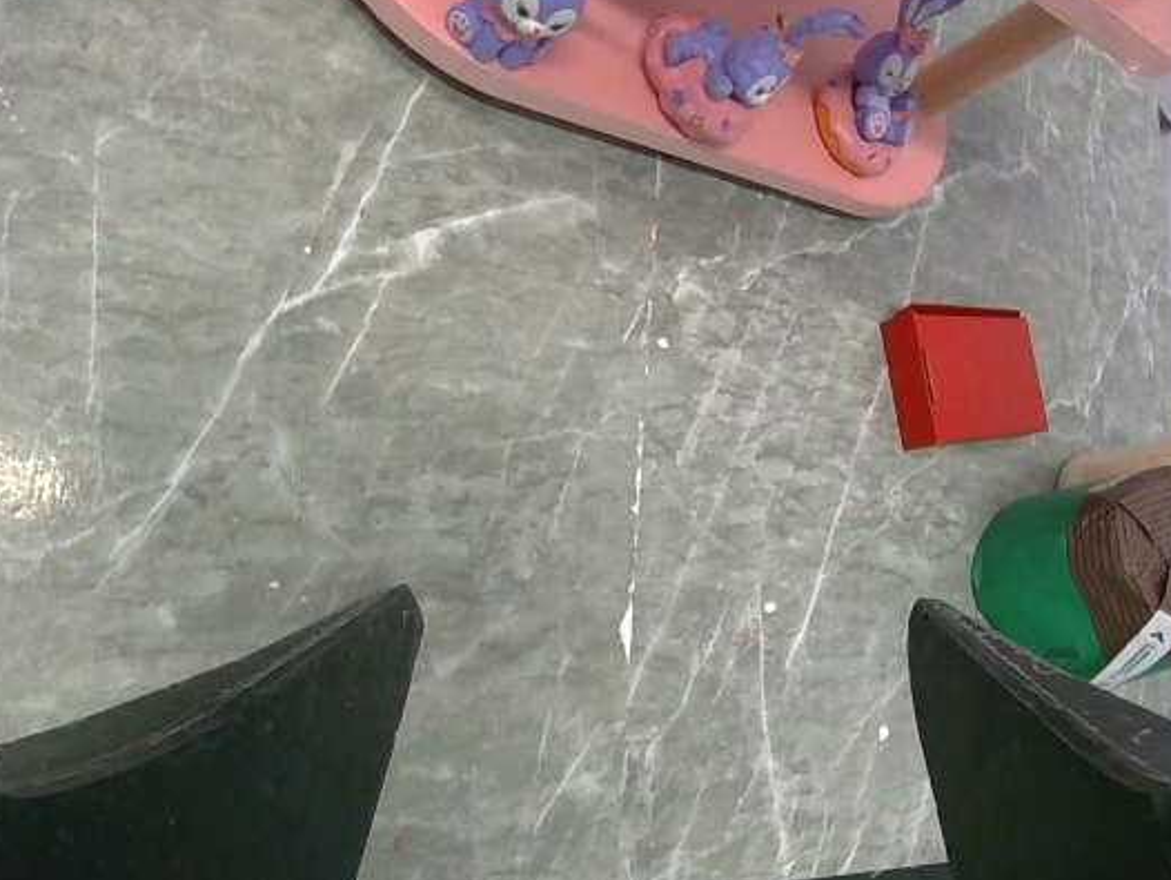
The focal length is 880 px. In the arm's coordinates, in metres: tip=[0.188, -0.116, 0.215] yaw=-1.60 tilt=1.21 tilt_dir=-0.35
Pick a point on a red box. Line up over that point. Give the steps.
Red box: pixel (967, 386)
Where the gripper would land: (303, 651)
Error right in the image ≈ 0.363 m
Error up in the image ≈ 0.175 m
Image right, in the arm's axes = (cos(yaw), sin(yaw)) = (cos(-1.60), sin(-1.60)) = (-0.029, -1.000)
Image up, in the arm's axes = (-sin(yaw), cos(yaw)) = (1.000, -0.029)
Move = error right × image right + error up × image up = 0.363 × (-0.029, -1.000) + 0.175 × (1.000, -0.029) = (0.164, -0.368) m
New position = tip + move = (0.188, -0.116) + (0.164, -0.368) = (0.352, -0.484) m
Distance to move = √(0.164² + (-0.368)²) = 0.403 m
Lined up to begin with (within 0.02 m)? 0.403 ≥ 0.02, so no
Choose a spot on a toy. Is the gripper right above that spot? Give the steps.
Toy: pixel (510, 14)
Where the gripper would land: (303, 651)
Error right in the image ≈ 0.031 m
Error up in the image ≈ 0.234 m
Image right, in the arm's axes = (cos(yaw), sin(yaw)) = (cos(-1.60), sin(-1.60)) = (-0.029, -1.000)
Image up, in the arm's axes = (-sin(yaw), cos(yaw)) = (1.000, -0.029)
Move = error right × image right + error up × image up = 0.031 × (-0.029, -1.000) + 0.234 × (1.000, -0.029) = (0.233, -0.038) m
New position = tip + move = (0.188, -0.116) + (0.233, -0.038) = (0.421, -0.154) m
Distance to move = √(0.233² + (-0.038)²) = 0.236 m
Lined up (within 0.02 m)? 0.236 ≥ 0.02, so no
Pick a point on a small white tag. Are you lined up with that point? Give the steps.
Small white tag: pixel (1165, 627)
Where the gripper would land: (303, 651)
Error right in the image ≈ 0.403 m
Error up in the image ≈ 0.025 m
Image right, in the arm's axes = (cos(yaw), sin(yaw)) = (cos(-1.60), sin(-1.60)) = (-0.029, -1.000)
Image up, in the arm's axes = (-sin(yaw), cos(yaw)) = (1.000, -0.029)
Move = error right × image right + error up × image up = 0.403 × (-0.029, -1.000) + 0.025 × (1.000, -0.029) = (0.013, -0.404) m
New position = tip + move = (0.188, -0.116) + (0.013, -0.404) = (0.201, -0.520) m
Distance to move = √(0.013² + (-0.404)²) = 0.404 m
Lined up (within 0.02 m)? 0.404 ≥ 0.02, so no
